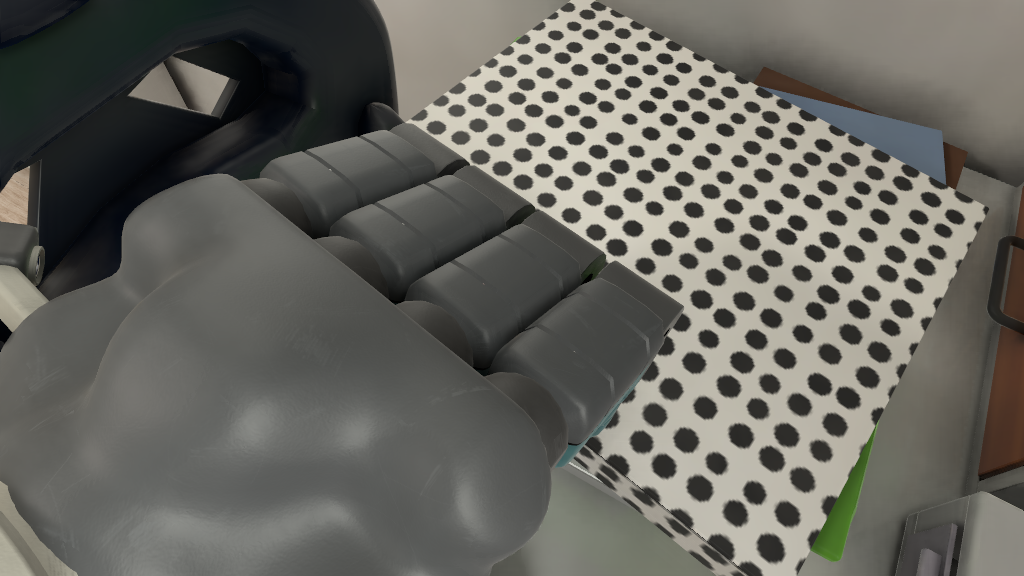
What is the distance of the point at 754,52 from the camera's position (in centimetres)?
60.8

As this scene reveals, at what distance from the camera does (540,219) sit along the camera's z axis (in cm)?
18.7

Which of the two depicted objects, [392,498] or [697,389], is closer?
[392,498]

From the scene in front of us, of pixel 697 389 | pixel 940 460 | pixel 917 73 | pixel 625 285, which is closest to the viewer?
pixel 625 285

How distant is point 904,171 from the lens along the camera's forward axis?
0.356 metres

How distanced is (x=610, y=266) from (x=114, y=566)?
0.134 metres

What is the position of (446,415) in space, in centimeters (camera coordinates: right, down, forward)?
(-1.2, 2.3, 11.2)

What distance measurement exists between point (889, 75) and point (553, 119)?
1.276ft

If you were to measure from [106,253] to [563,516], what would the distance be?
1.132 feet

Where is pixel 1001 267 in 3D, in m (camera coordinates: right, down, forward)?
(0.362, -0.015, 0.450)

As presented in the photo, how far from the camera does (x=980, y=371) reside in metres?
0.460

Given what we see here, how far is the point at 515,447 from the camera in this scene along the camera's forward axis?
11.4cm

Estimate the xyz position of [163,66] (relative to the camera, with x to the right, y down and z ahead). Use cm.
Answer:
(-70.8, -45.0, 123.5)

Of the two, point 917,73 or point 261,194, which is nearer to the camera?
point 261,194

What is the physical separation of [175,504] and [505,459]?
2.19 inches

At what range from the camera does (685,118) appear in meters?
0.370

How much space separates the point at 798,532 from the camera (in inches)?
9.77

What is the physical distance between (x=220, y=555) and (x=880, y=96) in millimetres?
661

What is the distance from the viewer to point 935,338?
0.473 metres

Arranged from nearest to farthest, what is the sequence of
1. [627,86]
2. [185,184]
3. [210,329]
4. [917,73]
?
1. [210,329]
2. [185,184]
3. [627,86]
4. [917,73]

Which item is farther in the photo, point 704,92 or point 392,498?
point 704,92

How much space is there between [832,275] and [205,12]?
393 millimetres

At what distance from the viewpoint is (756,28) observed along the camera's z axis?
58.9cm
